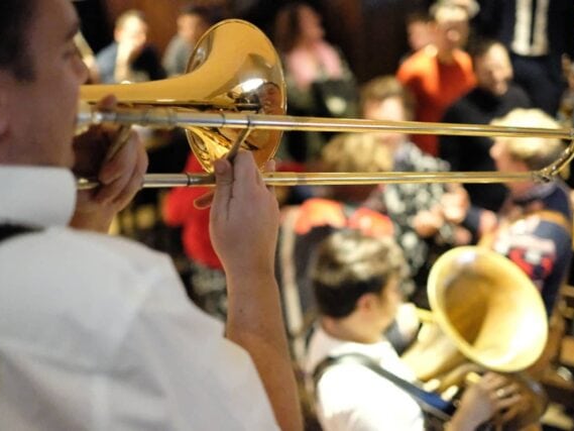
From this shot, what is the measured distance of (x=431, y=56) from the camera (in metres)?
3.33

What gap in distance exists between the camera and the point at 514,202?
7.35 ft

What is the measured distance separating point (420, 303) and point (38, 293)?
1.71 m

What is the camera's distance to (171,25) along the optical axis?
4252mm

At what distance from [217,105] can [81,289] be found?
507 millimetres

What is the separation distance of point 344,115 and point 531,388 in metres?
1.76

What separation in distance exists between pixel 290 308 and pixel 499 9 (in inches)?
68.2

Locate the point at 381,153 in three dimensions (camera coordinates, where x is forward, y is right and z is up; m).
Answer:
(2.47, 0.28, 0.18)

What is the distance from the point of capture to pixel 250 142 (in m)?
1.17

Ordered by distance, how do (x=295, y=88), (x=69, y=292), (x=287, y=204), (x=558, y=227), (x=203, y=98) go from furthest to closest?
(x=295, y=88)
(x=287, y=204)
(x=558, y=227)
(x=203, y=98)
(x=69, y=292)

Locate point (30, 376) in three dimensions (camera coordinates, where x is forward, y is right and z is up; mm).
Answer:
(586, -178, -112)

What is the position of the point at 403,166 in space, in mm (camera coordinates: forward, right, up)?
(2620, 361, 154)

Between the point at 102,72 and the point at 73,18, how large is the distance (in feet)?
9.49

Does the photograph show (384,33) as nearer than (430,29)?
No

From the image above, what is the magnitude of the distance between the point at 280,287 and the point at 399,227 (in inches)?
15.8

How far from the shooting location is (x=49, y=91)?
0.65m

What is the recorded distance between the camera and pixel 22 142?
641 millimetres

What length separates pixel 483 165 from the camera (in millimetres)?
2777

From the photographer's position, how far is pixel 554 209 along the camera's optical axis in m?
2.21

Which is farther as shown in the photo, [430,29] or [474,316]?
[430,29]

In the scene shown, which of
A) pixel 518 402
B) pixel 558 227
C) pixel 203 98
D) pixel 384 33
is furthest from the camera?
pixel 384 33

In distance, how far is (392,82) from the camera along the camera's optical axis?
9.34 ft

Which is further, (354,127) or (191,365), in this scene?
(354,127)
